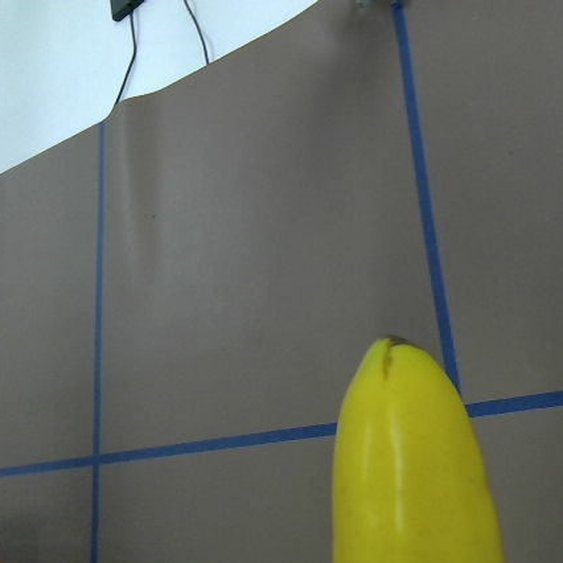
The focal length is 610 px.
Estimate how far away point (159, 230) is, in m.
0.642
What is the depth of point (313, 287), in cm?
52.8
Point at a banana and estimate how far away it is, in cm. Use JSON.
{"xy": [416, 535], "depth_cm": 13.7}
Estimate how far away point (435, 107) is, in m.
0.498
